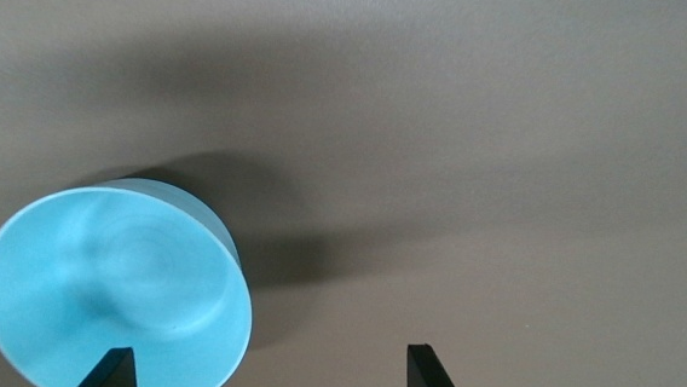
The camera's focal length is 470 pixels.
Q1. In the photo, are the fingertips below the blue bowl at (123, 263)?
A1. yes

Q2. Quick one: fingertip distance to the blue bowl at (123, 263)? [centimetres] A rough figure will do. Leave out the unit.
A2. 13

